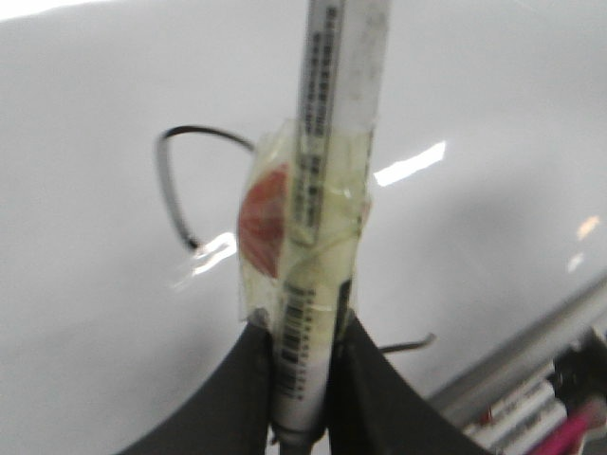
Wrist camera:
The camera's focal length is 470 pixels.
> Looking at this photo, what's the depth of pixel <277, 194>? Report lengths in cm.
The camera is 9.6 cm from pixel <277, 194>.
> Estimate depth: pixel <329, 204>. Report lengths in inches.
3.4 in from the camera.
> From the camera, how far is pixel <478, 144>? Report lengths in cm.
Maybe 24.8 cm.
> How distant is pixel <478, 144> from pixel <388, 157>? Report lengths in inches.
Around 2.4 in, point to point.
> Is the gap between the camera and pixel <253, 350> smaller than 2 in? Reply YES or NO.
NO.
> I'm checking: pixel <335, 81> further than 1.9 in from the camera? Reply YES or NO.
YES.
